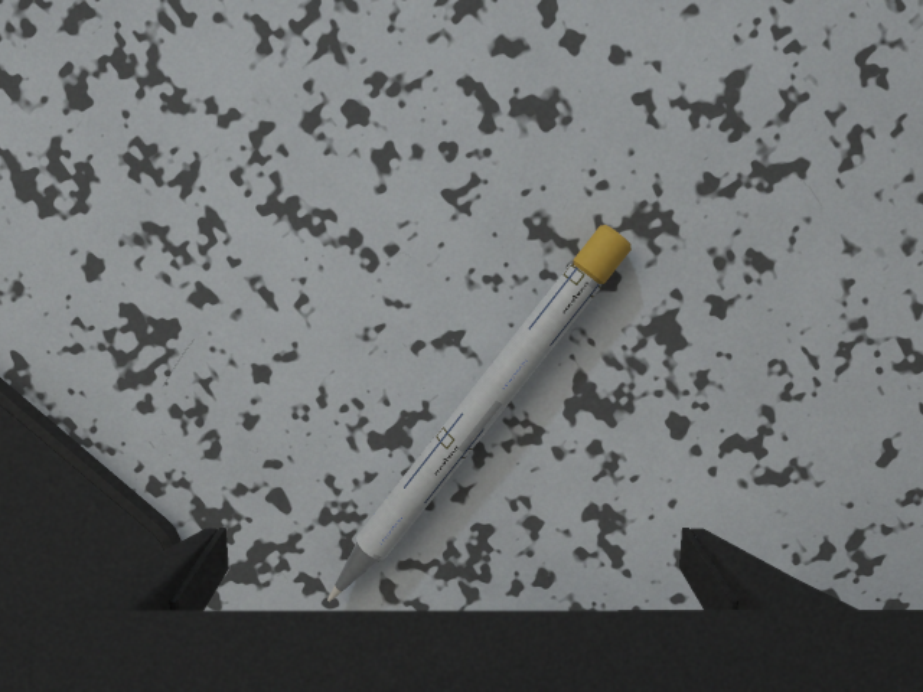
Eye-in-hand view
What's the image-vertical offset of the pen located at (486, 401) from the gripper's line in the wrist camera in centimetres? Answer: up by 1.1 cm
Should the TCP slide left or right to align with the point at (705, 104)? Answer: right
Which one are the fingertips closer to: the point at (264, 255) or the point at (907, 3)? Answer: the point at (264, 255)
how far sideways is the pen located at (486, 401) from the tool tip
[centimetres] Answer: right by 0.8 cm
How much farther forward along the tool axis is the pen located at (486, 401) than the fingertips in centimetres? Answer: 5.8 cm
